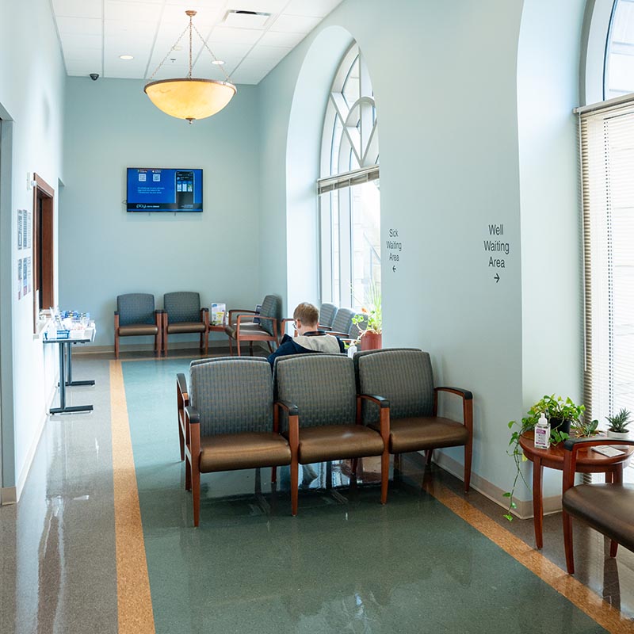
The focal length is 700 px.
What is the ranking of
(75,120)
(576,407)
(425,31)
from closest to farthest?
(576,407), (425,31), (75,120)

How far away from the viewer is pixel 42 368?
20.8 feet

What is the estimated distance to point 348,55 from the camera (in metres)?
8.17

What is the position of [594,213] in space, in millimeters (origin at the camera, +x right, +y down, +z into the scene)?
(1661, -619, 4184)

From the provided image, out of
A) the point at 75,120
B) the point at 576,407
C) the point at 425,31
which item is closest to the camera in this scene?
the point at 576,407

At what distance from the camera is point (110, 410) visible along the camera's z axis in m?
6.88

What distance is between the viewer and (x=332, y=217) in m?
9.12

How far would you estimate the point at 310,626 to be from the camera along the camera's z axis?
2.96m

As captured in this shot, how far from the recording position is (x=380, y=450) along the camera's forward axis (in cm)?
429

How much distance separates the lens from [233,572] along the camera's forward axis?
11.3 feet

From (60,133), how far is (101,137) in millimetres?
1365

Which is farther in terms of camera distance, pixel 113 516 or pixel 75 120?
pixel 75 120

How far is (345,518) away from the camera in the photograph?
412 cm

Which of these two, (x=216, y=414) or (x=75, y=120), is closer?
(x=216, y=414)

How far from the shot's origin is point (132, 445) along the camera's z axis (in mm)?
5641

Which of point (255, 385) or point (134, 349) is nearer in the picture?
point (255, 385)

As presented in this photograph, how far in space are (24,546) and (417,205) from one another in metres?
3.52

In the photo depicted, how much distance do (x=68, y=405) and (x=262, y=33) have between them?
4611mm

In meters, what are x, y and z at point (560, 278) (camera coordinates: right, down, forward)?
(1.46, -0.23, 4.20)

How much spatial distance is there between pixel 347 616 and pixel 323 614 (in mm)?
104

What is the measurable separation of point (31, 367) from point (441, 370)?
313 centimetres

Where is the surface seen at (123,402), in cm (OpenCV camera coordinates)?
(-199, 88, 717)

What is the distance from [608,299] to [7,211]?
3.71m
